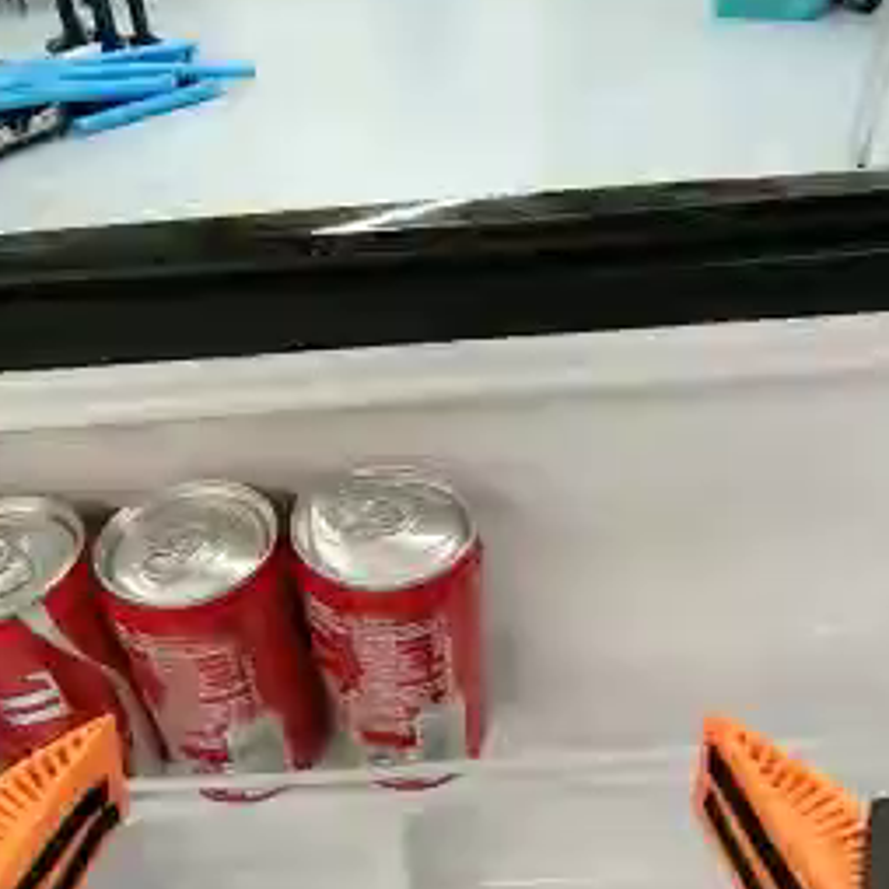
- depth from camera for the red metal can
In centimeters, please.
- 23.0 centimeters.
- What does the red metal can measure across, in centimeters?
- 5.1 centimeters.
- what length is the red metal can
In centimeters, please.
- 9.1 centimeters.
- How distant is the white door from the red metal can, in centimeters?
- 14.8 centimeters.
